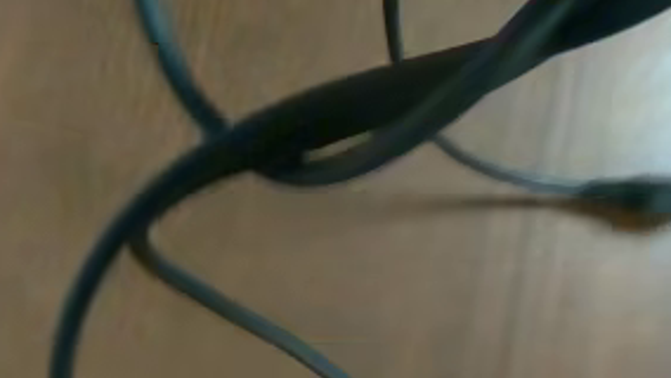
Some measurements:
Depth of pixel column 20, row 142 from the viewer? The camera sees pixel column 20, row 142 at a depth of 0.360 metres.
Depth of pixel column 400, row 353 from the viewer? The camera sees pixel column 400, row 353 at a depth of 0.329 metres.
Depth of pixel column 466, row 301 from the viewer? The camera sees pixel column 466, row 301 at a depth of 0.334 metres.
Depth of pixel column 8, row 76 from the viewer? The camera sees pixel column 8, row 76 at a depth of 0.370 metres.
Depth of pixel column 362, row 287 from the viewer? The camera sees pixel column 362, row 287 at a depth of 0.337 metres.
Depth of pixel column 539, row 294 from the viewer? The camera sees pixel column 539, row 294 at a depth of 0.334 metres.
